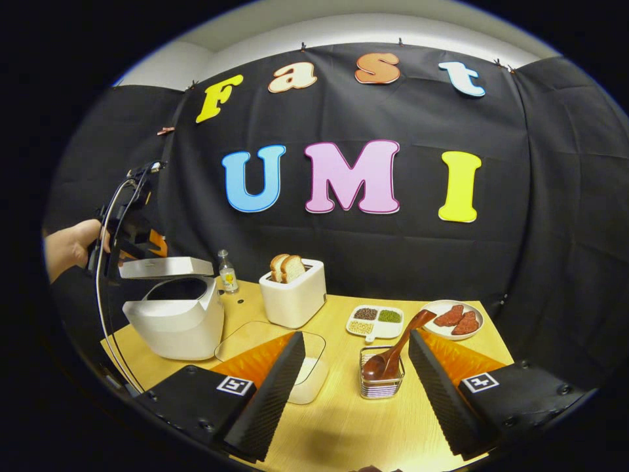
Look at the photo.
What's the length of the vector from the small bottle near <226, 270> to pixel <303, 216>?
395 millimetres
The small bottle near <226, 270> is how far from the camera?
773 millimetres
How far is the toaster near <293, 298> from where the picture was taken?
540 millimetres
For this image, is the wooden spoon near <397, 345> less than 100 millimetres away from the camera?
no
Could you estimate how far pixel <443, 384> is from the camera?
56 millimetres
